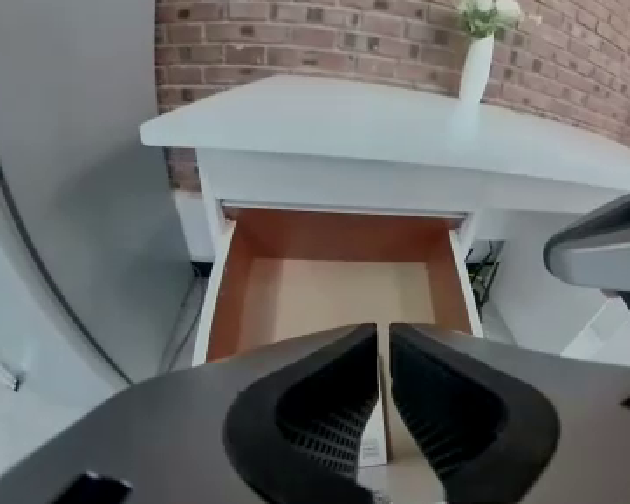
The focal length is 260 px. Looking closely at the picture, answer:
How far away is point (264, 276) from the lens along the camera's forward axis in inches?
16.13

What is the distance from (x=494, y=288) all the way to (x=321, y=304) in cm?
91.0

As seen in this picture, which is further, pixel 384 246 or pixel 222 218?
pixel 384 246

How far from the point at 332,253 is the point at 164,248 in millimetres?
674

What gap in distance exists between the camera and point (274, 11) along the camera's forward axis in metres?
0.537

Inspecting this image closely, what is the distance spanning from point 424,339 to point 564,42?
111.2cm

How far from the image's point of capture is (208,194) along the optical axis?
28.6cm

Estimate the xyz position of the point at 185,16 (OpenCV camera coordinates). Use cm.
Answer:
(-40.7, -61.2, 55.4)

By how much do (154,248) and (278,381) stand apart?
841 mm

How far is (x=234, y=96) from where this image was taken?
335 millimetres

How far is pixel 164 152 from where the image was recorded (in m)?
0.826

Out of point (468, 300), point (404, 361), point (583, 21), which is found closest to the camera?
point (404, 361)

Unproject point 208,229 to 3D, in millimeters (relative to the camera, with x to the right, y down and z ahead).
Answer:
(-387, -73, 973)

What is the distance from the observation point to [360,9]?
0.513 meters

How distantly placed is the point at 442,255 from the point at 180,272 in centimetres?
90.7

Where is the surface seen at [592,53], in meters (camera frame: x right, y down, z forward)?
(0.972, -0.703, 0.427)

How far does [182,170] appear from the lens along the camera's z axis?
34.27 inches

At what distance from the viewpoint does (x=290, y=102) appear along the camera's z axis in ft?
1.061

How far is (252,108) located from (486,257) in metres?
1.023

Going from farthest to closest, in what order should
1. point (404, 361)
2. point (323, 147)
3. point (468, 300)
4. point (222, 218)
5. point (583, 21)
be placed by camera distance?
point (583, 21) > point (222, 218) > point (468, 300) > point (323, 147) > point (404, 361)

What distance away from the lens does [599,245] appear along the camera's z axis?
8.6 cm

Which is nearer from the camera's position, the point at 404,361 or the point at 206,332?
the point at 404,361

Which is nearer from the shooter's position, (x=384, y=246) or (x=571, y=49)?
(x=384, y=246)
